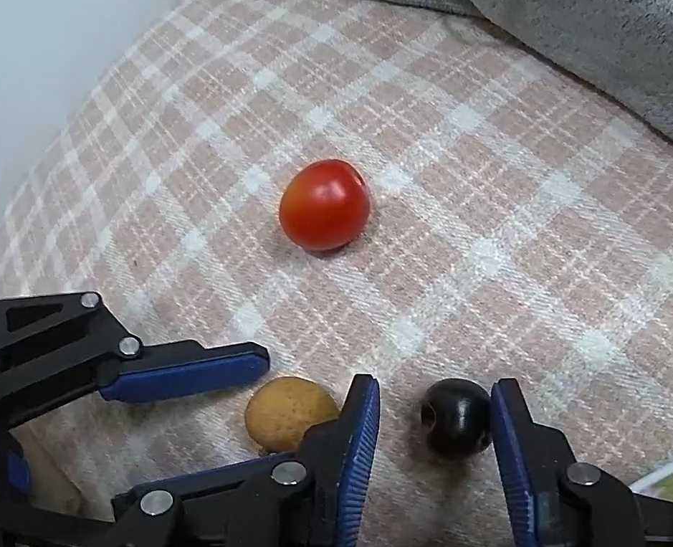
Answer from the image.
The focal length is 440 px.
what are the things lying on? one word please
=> cloth
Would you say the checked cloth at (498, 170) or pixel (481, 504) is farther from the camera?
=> The checked cloth at (498, 170)
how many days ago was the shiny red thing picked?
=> i can't tell from a photo when it was picked.
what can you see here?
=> a red tomato, a small brown roundish thing, a shiny black ball-like thing, black and blue gripper fingers, a plaid cloth and some grey fabric.
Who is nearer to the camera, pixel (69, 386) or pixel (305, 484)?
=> Pixel (305, 484)
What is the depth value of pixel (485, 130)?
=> 15.8 centimeters
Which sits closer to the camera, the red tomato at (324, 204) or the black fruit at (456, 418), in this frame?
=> The black fruit
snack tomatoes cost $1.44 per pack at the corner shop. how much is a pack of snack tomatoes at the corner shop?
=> $1.44 per pack
